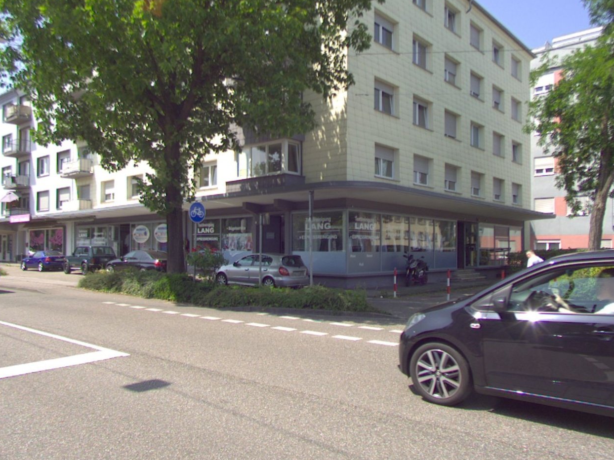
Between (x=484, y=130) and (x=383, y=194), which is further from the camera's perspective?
(x=484, y=130)

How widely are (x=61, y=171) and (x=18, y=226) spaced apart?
5278 millimetres

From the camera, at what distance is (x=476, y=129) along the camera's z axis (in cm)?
3002

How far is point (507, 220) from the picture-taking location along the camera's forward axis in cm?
3172

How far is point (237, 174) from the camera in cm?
2250

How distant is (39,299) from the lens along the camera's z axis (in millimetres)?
15963

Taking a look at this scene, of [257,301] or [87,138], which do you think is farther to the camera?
[87,138]

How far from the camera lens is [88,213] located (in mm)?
33769

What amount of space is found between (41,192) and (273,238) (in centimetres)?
2662

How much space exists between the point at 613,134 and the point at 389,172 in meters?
10.7

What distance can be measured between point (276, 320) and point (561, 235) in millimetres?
40065

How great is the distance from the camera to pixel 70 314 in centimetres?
1174

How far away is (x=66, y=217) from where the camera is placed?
1272 inches

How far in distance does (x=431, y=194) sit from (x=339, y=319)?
14.6 m

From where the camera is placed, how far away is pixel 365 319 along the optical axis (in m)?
11.7

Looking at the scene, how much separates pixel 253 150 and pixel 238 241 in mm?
4461

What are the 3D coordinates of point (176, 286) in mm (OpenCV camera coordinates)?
(-3726, 1543, 13827)

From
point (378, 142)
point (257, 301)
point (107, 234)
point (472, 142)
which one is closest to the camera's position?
point (257, 301)

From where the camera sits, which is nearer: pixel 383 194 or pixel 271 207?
pixel 383 194

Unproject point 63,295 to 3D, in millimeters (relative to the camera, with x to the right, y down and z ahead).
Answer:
(-8277, 2189, 16398)

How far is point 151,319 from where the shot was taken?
431 inches

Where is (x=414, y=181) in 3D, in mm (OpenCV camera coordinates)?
(5042, -2220, 23614)

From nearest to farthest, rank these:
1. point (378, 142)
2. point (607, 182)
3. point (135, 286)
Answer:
point (135, 286) → point (378, 142) → point (607, 182)
